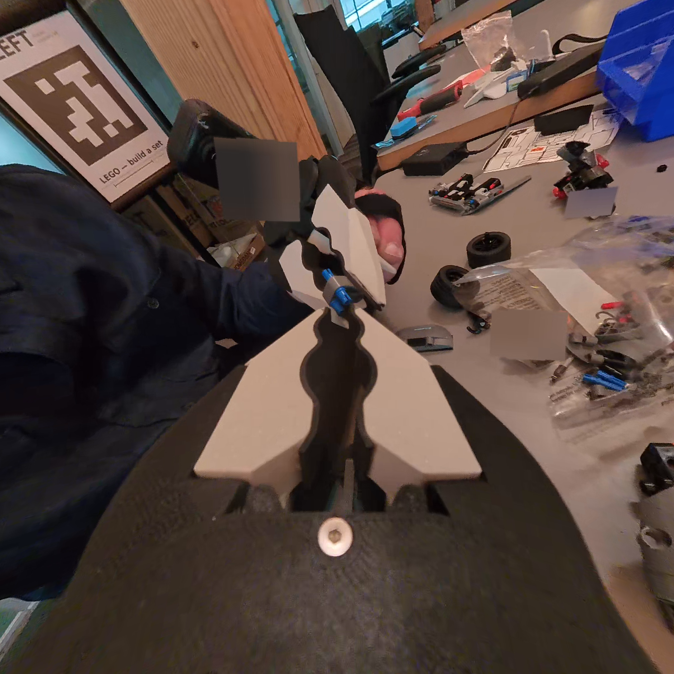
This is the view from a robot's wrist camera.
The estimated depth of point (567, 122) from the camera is 43 cm.
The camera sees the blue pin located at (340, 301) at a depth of 15 cm.
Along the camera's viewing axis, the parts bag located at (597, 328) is 22 cm out.
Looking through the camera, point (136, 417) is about 31 cm away.
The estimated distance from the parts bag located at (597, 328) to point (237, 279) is 44 cm.
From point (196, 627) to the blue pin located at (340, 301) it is 12 cm.
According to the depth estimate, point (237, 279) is 47 cm from the camera.
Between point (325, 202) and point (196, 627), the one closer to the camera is point (196, 627).
